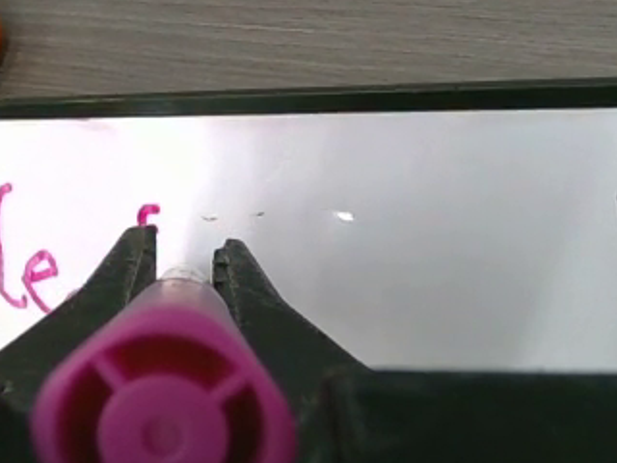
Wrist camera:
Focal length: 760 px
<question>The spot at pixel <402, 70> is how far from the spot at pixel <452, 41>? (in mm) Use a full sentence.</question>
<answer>distance from the spot at pixel <452, 41> to the spot at pixel <402, 70> is roughly 24 mm</answer>
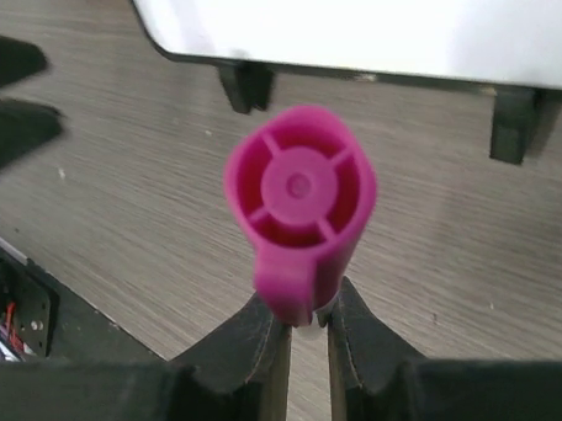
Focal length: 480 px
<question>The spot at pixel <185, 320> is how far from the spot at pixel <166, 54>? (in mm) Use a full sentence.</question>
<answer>distance from the spot at pixel <166, 54> to the spot at pixel <185, 320> is roughly 180 mm</answer>
